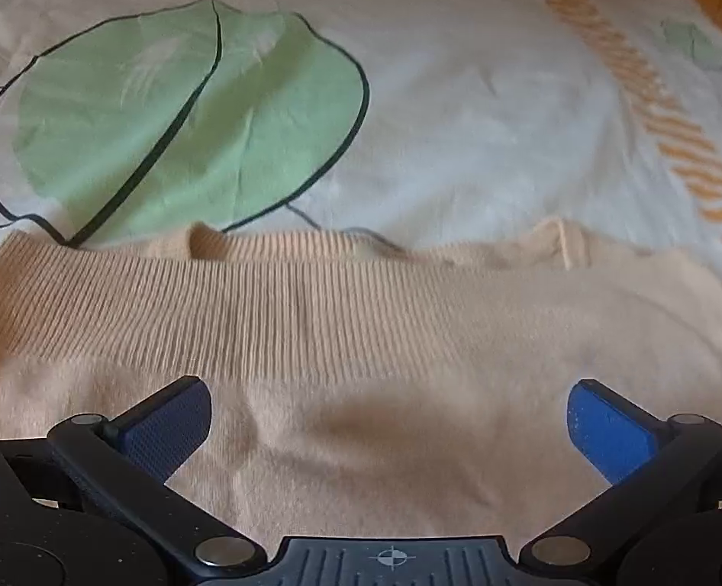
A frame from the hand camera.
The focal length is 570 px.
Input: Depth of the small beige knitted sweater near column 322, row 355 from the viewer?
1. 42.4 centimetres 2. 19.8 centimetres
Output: 2. 19.8 centimetres
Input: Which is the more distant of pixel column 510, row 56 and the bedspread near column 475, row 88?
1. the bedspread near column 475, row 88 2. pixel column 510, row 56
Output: 2. pixel column 510, row 56
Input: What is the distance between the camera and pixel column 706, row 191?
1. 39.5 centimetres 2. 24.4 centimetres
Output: 1. 39.5 centimetres
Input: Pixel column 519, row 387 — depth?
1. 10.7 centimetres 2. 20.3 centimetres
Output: 2. 20.3 centimetres
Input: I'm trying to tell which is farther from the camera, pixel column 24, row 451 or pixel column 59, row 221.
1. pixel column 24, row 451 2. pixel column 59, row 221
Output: 2. pixel column 59, row 221
